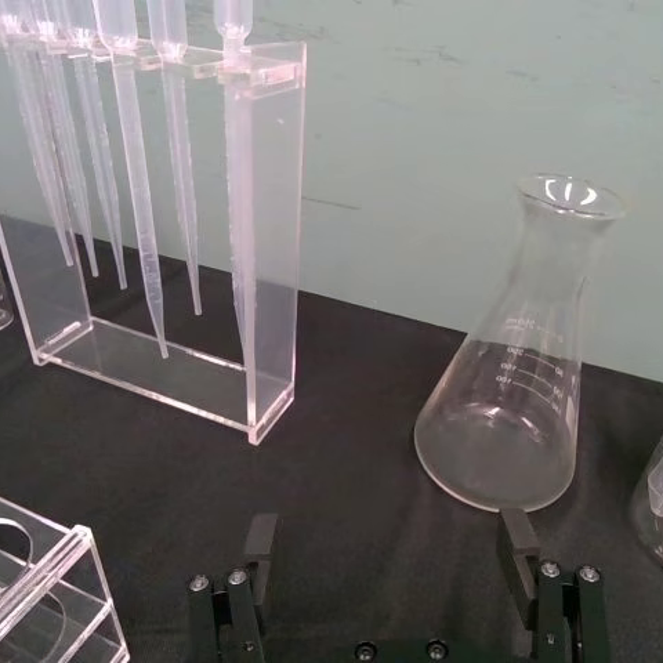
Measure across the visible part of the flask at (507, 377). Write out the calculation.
Real size ≈ 15.7 cm
Opposite edges: (483, 509), (546, 175)
Apparent size = sqrt((546 - 483)^2 + (509 - 175)^2) = 340 px
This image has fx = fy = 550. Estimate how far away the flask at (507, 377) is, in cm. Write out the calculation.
Depth = focal length * real size / apparent size = 550 * 15.7 / 340 = 25.4 cm
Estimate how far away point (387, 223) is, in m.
0.661
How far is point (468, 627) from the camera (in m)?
0.219
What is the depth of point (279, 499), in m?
0.263
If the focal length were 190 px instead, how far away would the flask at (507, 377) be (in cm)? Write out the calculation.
Depth = focal length * real size / apparent size = 190 * 15.7 / 340 = 8.8 cm
